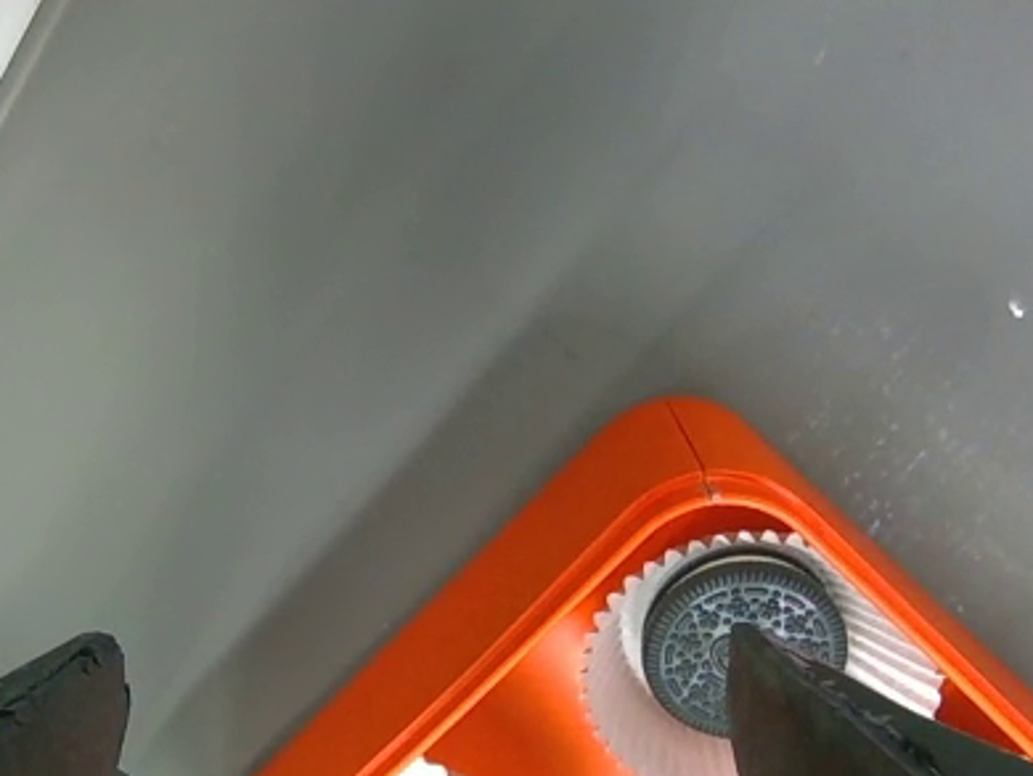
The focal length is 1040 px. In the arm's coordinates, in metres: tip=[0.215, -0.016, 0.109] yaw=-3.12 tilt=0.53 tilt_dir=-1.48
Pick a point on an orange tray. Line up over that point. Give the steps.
Orange tray: at (472, 689)
Where the gripper would land: (442, 462)
Error right in the image ≈ 0.007 m
Error up in the image ≈ -0.027 m
Image right, in the arm's axes = (cos(yaw), sin(yaw)) = (cos(-3.12), sin(-3.12)) = (-1.000, -0.022)
Image up, in the arm's axes = (-sin(yaw), cos(yaw)) = (0.022, -1.000)
Move = error right * image right + error up * image up = 0.007 * (-1.000, -0.022) + (-0.027) * (0.022, -1.000) = (-0.008, 0.027) m
Goal = tip + move = (0.215, -0.016) + (-0.008, 0.027) = (0.207, 0.011) m
Distance to move = sqrt((-0.008)^2 + 0.027^2) = 0.028 m
Lined up before the move (within 0.02 m)? 0.028 >= 0.02, so no
